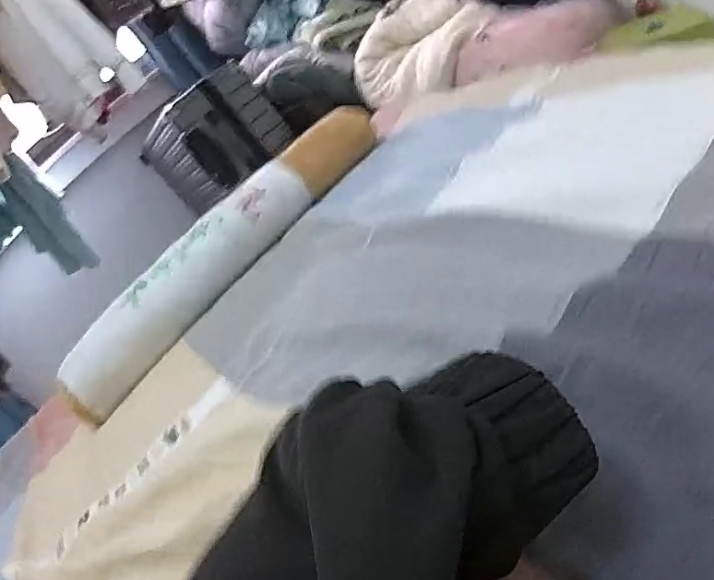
[request] I want the depth gap: how far behind the spot at pixel (711, 301) is the spot at pixel (206, 353)? Use millimeters. Use a full sentence.
[reply] Along the optical axis, the spot at pixel (206, 353) is offset behind the spot at pixel (711, 301) by 260 mm.
[request] What's the range from the camera to the spot at pixel (414, 357)? Use millimeters. Use a full sentence.
[reply] The spot at pixel (414, 357) has a depth from the camera of 259 mm.
[request] How far does the spot at pixel (197, 450) lie from the point of view of this shot? Use millimeters. Use a full sentence.
[reply] The spot at pixel (197, 450) lies at roughly 319 mm from the camera.
[request] depth from camera for the spot at pixel (102, 387)
Use millimeters. Use a full sentence.
[reply] Looking through the camera, the spot at pixel (102, 387) is about 474 mm away.
[request] How far does the camera sit from the spot at pixel (413, 237)? Use millimeters. Use a full sentence.
[reply] In camera coordinates, the spot at pixel (413, 237) has a depth of 360 mm.
[request] What depth does the camera see the spot at pixel (530, 393) at? Use millimeters. Use a full sentence.
[reply] The estimated depth of the spot at pixel (530, 393) from the camera is 132 mm.
[request] Give an estimate of the distance between the spot at pixel (530, 393) and the spot at pixel (102, 387). Use millimeters. Use a full sentence.
[reply] The Euclidean distance from the spot at pixel (530, 393) to the spot at pixel (102, 387) measures 442 mm.
